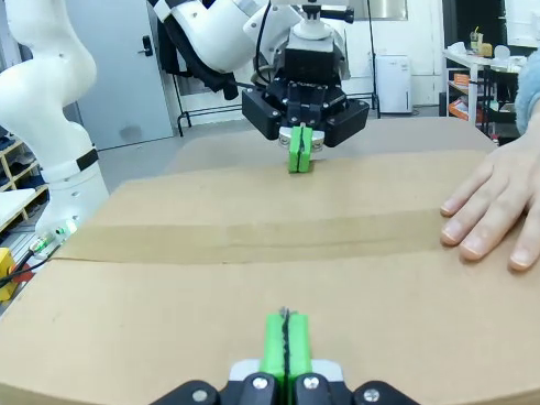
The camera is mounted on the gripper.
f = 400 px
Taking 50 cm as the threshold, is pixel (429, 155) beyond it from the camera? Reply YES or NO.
NO
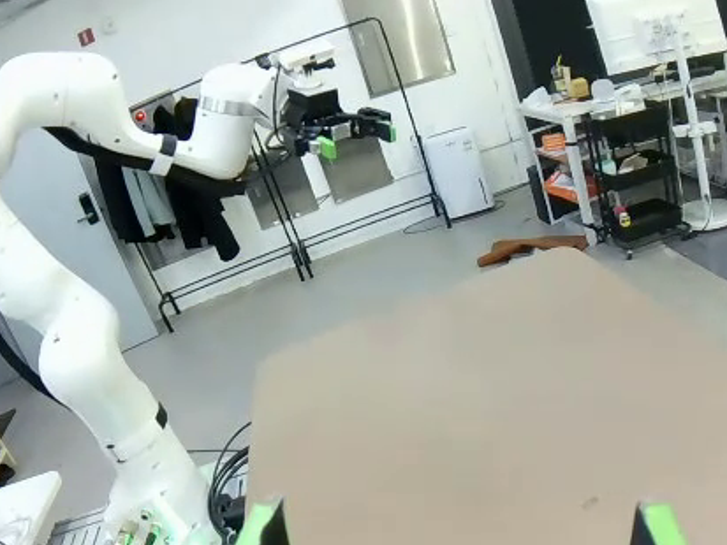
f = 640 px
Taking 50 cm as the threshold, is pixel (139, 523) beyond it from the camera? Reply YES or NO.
YES
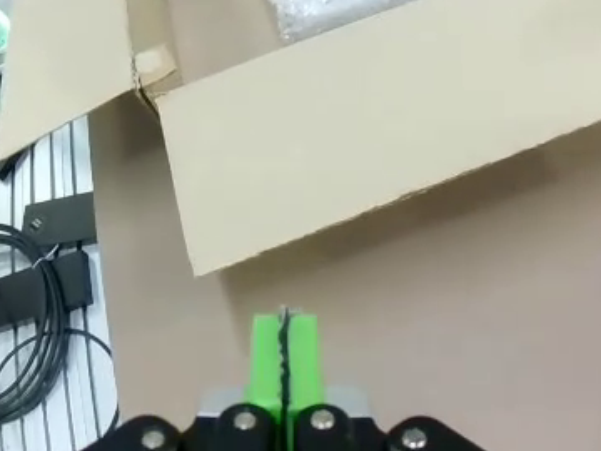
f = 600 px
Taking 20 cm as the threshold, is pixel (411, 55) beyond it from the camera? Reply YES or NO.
YES
